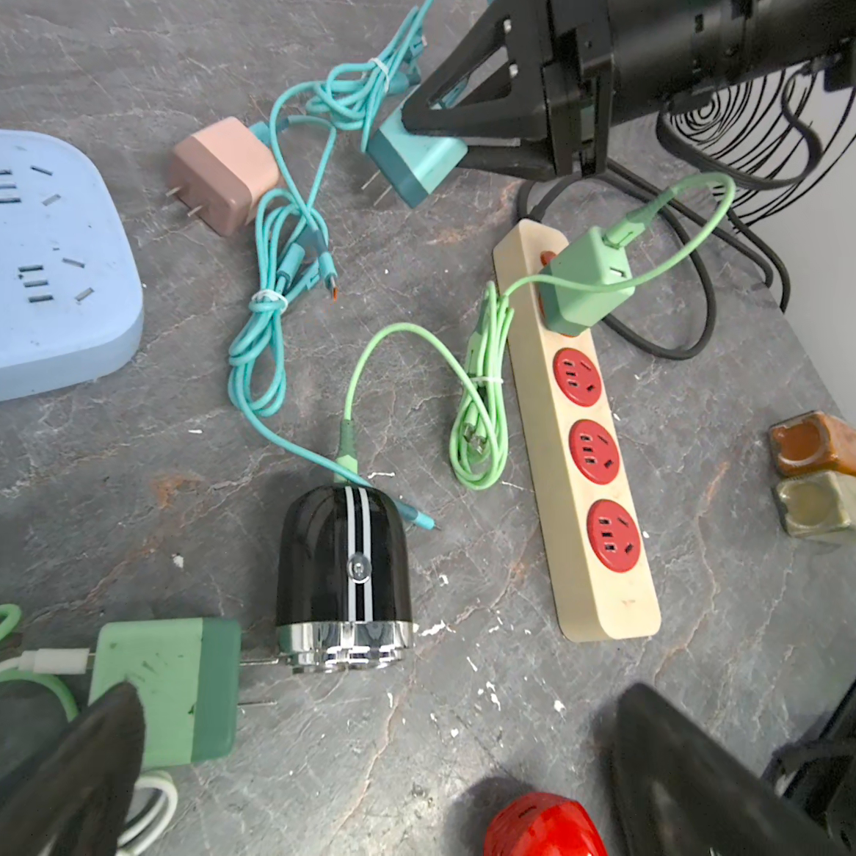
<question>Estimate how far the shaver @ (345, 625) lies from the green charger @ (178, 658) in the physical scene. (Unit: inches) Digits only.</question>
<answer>2.3</answer>
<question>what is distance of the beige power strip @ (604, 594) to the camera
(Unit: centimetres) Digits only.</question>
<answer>25.2</answer>
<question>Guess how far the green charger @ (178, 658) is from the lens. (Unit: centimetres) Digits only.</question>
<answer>16.5</answer>
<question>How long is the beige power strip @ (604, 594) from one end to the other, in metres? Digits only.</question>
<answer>0.196</answer>
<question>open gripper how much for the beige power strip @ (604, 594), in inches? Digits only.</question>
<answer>2.0</answer>
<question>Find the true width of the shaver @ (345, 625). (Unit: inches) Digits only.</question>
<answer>2.1</answer>
